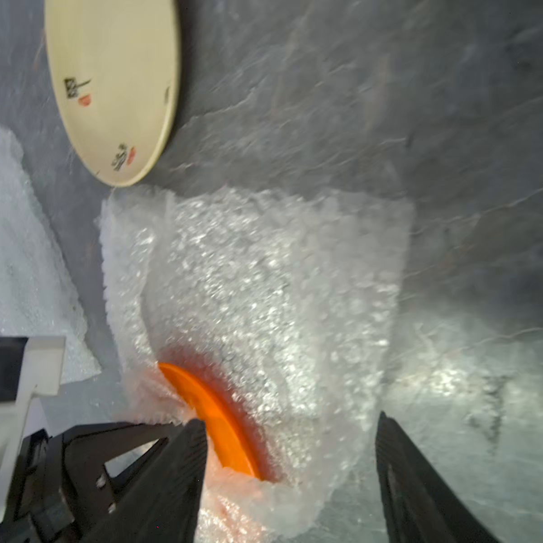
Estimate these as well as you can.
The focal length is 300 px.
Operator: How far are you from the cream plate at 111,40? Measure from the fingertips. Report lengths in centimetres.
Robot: 25.3 cm in a straight line.
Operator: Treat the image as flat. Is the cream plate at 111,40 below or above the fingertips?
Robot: The cream plate at 111,40 appears above the fingertips in the image.
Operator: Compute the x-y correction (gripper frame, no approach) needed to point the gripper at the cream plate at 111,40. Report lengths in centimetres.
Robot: Shift 11.9 cm to the left and 12.5 cm up.
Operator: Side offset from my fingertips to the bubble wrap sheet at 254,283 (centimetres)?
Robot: About 1.9 cm to the left, I think.
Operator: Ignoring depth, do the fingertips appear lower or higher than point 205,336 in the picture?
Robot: The fingertips are lower in the picture.
